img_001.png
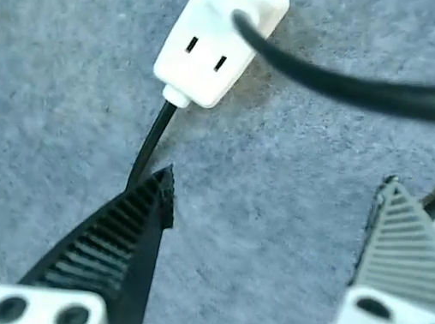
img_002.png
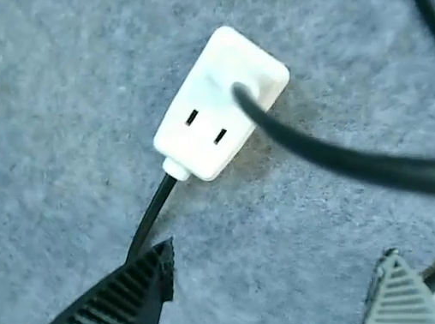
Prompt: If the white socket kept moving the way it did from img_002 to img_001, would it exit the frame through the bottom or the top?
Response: the top

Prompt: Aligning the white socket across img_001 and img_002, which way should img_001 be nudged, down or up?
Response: down

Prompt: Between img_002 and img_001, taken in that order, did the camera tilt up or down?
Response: down

